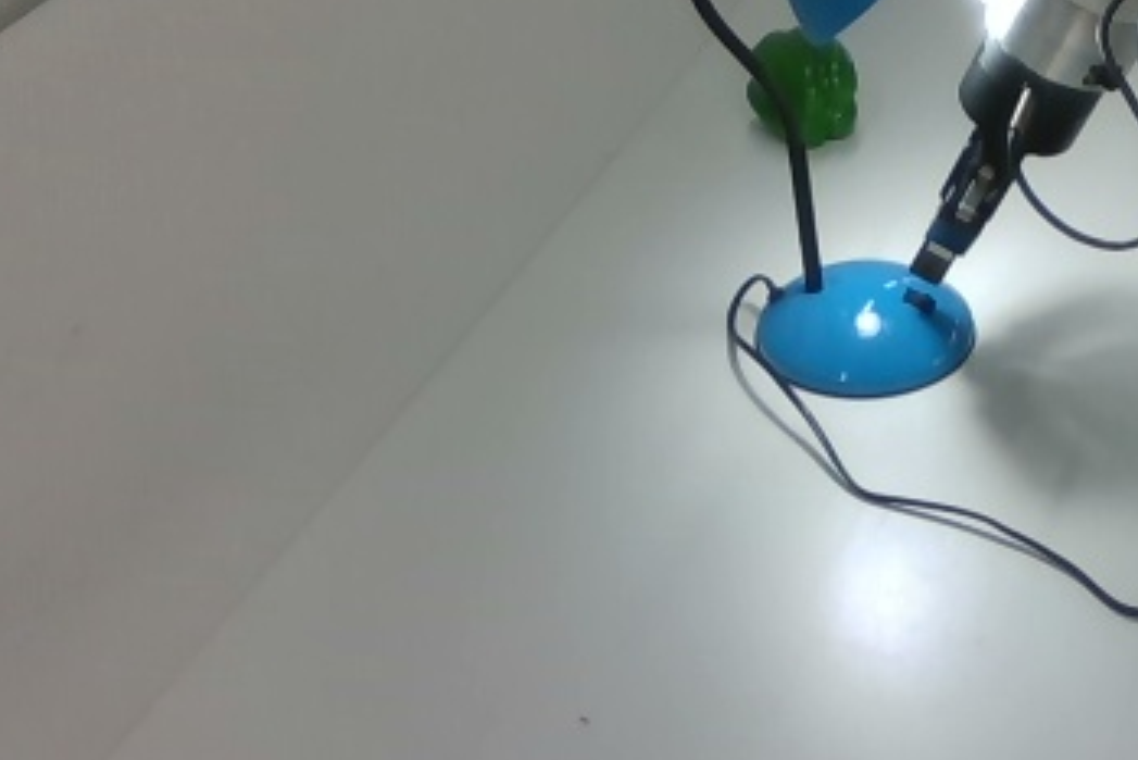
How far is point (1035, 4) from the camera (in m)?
1.057
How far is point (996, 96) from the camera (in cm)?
110.1
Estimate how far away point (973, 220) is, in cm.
112.2
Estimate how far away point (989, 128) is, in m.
1.112
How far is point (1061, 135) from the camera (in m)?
1.114
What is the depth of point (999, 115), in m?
1.105
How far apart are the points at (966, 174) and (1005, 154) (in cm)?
2.6
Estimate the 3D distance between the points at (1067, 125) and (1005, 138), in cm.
3.5
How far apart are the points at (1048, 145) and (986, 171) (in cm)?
3.8
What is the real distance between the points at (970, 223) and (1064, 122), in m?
0.077
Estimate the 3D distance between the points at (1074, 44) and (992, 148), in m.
0.086
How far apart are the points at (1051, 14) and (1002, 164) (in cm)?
10.1
